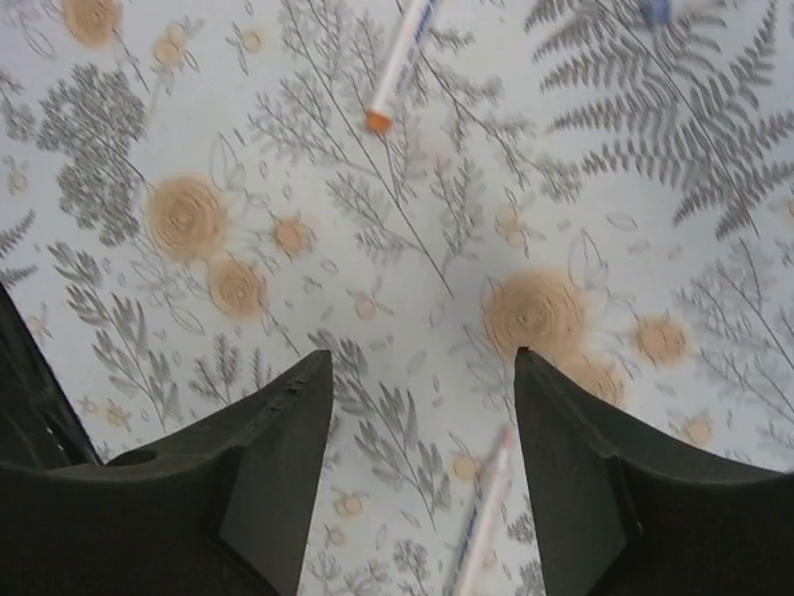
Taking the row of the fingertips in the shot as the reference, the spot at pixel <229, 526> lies below it.
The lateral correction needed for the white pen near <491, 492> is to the right.
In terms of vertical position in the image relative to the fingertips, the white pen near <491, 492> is further down.
